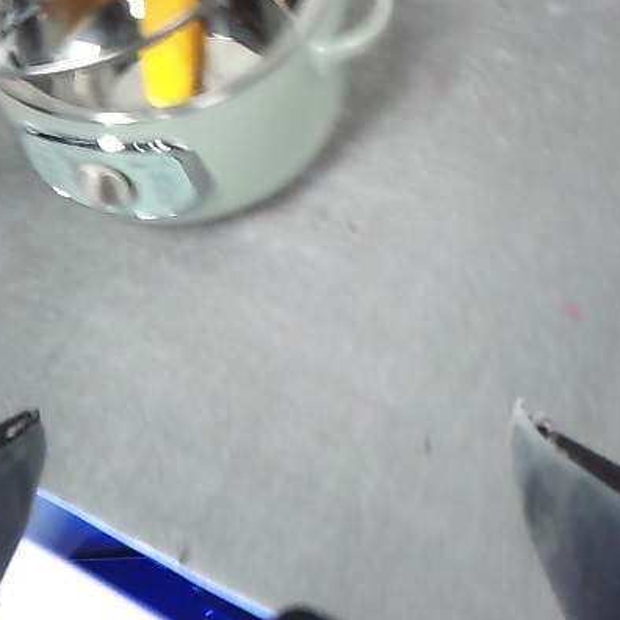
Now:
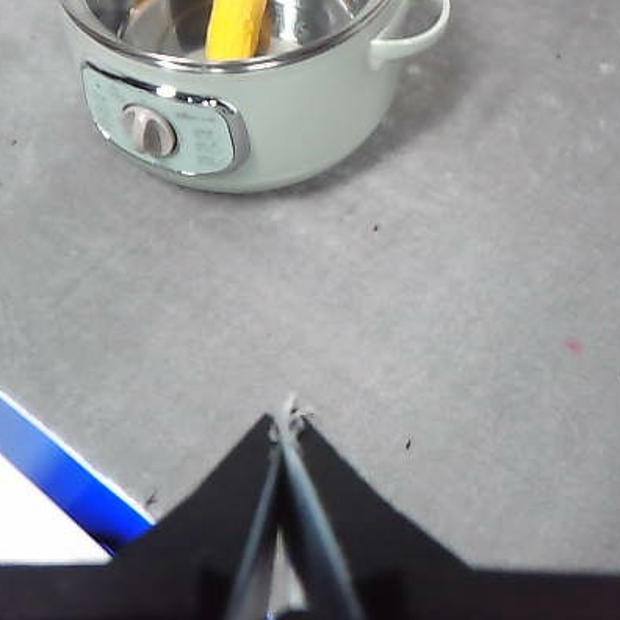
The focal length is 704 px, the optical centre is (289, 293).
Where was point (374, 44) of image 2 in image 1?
[319, 52]
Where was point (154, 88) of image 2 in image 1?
[101, 145]
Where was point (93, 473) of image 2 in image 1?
[121, 540]
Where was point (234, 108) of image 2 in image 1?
[187, 148]
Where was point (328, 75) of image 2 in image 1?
[273, 92]
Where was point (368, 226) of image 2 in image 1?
[345, 227]
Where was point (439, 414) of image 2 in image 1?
[452, 411]
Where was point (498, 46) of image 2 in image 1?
[440, 6]
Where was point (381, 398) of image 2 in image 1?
[392, 406]
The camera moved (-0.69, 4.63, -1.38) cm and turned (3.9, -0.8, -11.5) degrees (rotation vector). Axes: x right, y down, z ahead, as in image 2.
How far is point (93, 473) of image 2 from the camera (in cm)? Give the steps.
In image 1: (121, 540)
Lens distortion: small
With the camera's turn undone = (121, 540) rotated by (-3.9, 0.8, 11.5) degrees = (76, 555)
Shift in y = 555 - 473 = 82 px
Pixels from centre = 555 - 293 = 262 px
Depth = (focal length × move down - pixels from centre × move ahead) / shift = (704 × 4.63 - 262 × (-1.38)) / 82 = (3259.52 - (-361.56)) / 82 = 3621.08 / 82 = 44.2 cm
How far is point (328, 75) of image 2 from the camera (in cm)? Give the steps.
In image 1: (273, 92)
Lens distortion: small
With the camera's turn undone = (273, 92) rotated by (-3.9, 0.8, 11.5) degrees = (318, 144)
Shift in y = 144 - 75 = 69 px
Pixels from centre = 144 - 293 = -149 px
Depth = (focal length × move down - pixels from centre × move ahead) / shift = (704 × 4.63 - (-149) × (-1.38)) / 69 = (3259.52 - 205.62) / 69 = 3053.9 / 69 = 44.3 cm
